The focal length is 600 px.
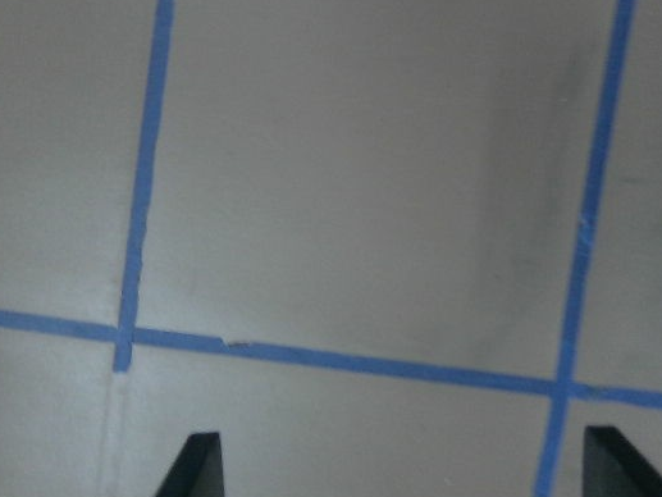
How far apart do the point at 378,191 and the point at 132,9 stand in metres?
0.165

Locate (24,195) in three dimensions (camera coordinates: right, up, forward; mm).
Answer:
(-169, 30, 335)

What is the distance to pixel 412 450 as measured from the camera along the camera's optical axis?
13.34 inches

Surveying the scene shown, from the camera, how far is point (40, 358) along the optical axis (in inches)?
13.58

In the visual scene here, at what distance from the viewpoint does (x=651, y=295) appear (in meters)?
0.323

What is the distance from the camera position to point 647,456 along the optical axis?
332mm

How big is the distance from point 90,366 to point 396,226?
19.0 cm

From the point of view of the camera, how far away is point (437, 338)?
332 mm

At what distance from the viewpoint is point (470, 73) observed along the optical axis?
315 millimetres

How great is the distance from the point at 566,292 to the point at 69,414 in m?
0.288

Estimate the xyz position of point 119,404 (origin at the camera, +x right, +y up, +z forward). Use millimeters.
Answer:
(-119, -88, 345)

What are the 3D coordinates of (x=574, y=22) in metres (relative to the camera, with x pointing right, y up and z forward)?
(0.130, 0.121, 0.309)

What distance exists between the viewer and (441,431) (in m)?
0.337

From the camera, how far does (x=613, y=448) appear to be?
130 mm

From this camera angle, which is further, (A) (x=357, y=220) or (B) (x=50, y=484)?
(B) (x=50, y=484)

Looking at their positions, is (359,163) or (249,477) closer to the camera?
(359,163)

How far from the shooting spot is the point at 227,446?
34.4 cm

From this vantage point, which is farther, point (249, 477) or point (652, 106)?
point (249, 477)

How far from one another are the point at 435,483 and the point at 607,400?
10.7cm

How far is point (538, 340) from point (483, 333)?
3.1cm

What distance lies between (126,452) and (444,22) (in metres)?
0.298
